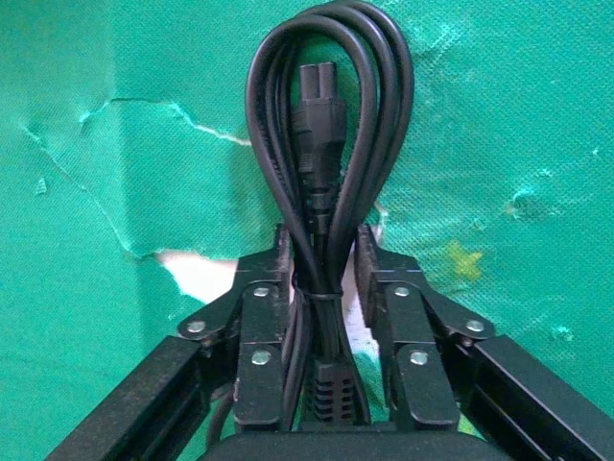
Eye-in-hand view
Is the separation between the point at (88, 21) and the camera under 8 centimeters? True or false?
false

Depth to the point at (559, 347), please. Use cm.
16.9

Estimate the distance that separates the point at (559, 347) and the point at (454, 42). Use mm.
127

